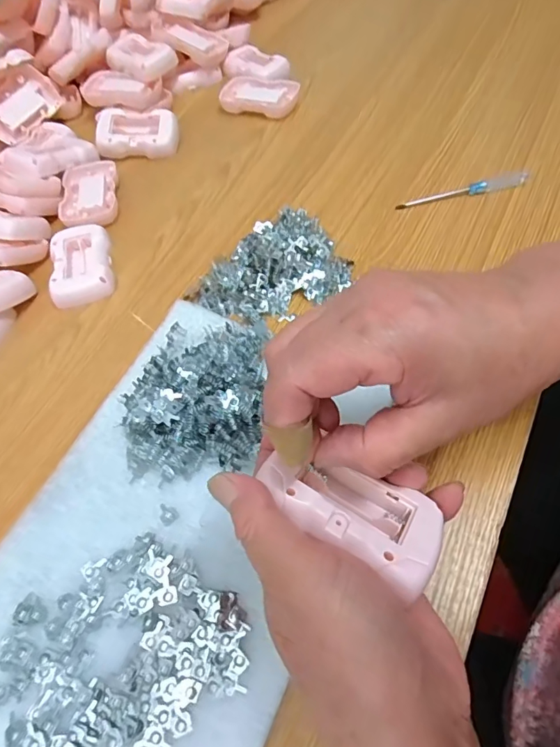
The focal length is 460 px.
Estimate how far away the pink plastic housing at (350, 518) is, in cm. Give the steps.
Edge pixels: (270, 453), (436, 565)
True size across the line of sight: about 9.2 cm
Apparent size = sqrt((436 - 270)^2 + (565 - 453)^2) = 200 px
Depth = focal length * true size / apparent size = 460 * 9.2 / 200 = 21.2 cm
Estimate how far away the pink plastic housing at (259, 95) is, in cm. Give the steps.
Edge pixels: (218, 95), (298, 100)
True size across the line of sight: about 9.3 cm
Apparent size = sqrt((298 - 218)^2 + (100 - 95)^2) = 80 px
Depth = focal length * true size / apparent size = 460 * 9.3 / 80 = 53.5 cm
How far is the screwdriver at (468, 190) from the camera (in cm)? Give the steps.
Edge pixels: (396, 205), (528, 177)
True size across the line of sight: about 12.3 cm
Apparent size = sqrt((528 - 396)^2 + (205 - 177)^2) = 135 px
Depth = focal length * true size / apparent size = 460 * 12.3 / 135 = 41.9 cm
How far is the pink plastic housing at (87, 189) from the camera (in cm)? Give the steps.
Edge pixels: (101, 160), (101, 226)
True size across the line of sight: about 6.7 cm
Apparent size = 226 - 160 = 66 px
Depth = focal length * true size / apparent size = 460 * 6.7 / 66 = 46.7 cm
